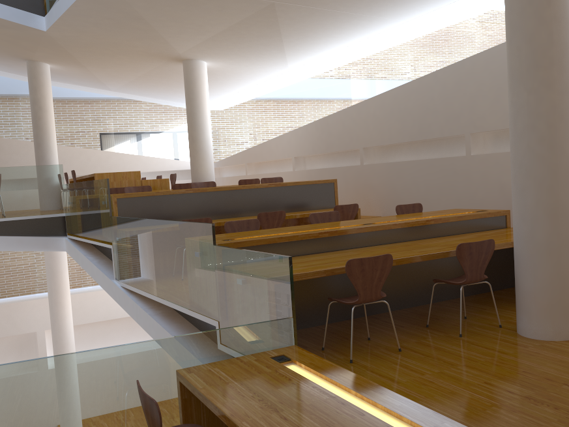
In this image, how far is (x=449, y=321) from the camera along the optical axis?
475 centimetres

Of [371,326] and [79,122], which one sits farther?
[79,122]

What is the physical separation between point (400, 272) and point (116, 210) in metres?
3.50

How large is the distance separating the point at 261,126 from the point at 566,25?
28.6 feet

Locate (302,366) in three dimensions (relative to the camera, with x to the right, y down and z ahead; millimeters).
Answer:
(100, 837, 3169)

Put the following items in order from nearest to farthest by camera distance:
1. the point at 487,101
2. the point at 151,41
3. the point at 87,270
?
the point at 487,101 → the point at 87,270 → the point at 151,41

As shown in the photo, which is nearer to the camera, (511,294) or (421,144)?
(511,294)

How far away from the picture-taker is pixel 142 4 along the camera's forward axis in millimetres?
7134

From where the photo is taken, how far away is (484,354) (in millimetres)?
3876

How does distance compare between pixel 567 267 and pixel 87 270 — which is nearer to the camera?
pixel 567 267

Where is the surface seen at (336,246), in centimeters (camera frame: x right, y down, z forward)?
(45, 29, 499)

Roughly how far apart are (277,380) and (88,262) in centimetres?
554

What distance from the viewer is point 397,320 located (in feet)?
16.0

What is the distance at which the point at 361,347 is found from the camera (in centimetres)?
418

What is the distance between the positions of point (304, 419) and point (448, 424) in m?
0.58

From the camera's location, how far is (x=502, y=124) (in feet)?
21.6

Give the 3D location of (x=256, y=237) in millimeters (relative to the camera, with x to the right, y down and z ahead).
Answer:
(-232, 199, 4756)

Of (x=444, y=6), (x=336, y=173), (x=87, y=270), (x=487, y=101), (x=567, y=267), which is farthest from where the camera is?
(x=336, y=173)

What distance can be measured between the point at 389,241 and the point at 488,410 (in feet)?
7.84

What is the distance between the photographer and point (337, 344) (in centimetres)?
429

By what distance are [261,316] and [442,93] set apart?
4657mm

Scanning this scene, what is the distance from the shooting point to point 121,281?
667 centimetres

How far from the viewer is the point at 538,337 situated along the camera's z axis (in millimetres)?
4122
